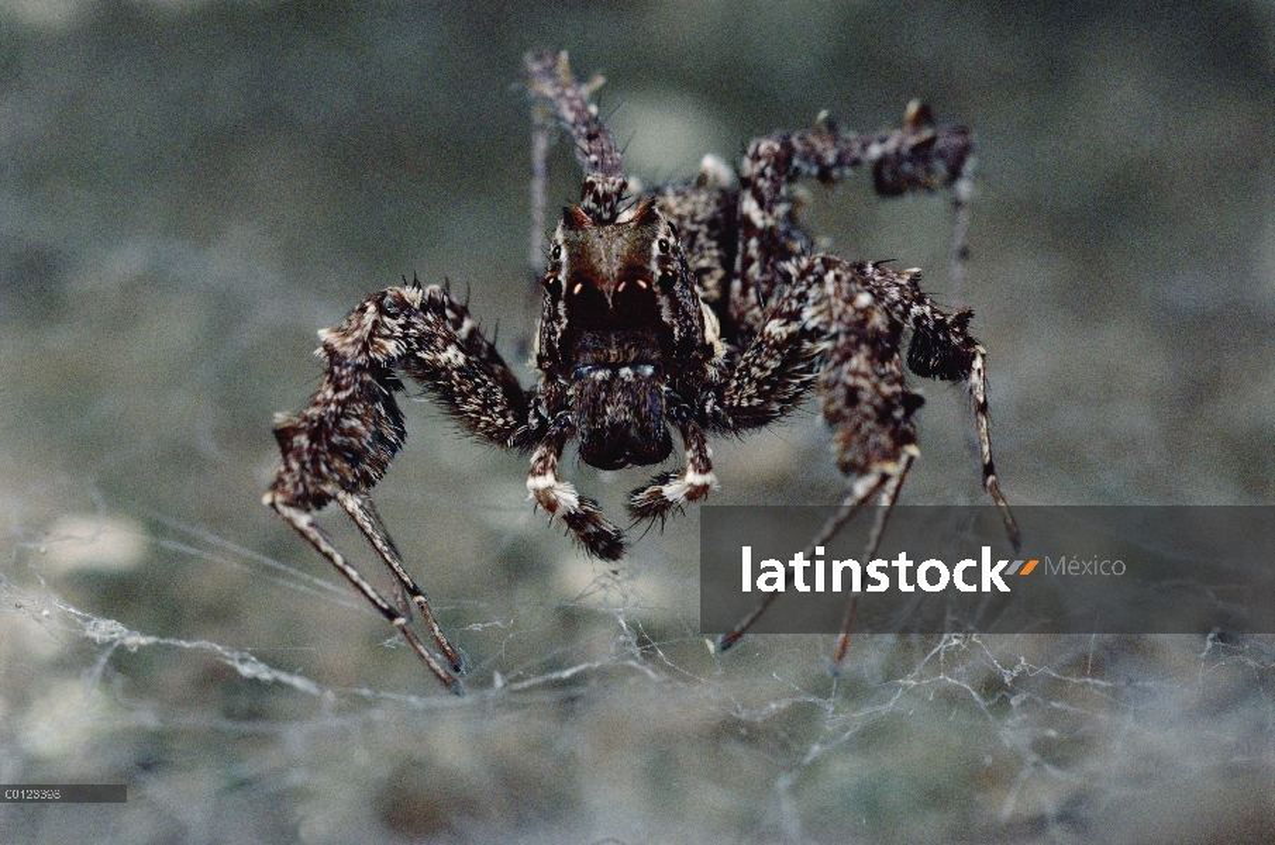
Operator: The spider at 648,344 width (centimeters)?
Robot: 1.7 cm
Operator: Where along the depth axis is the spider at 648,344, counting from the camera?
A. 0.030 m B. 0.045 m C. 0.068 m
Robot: A
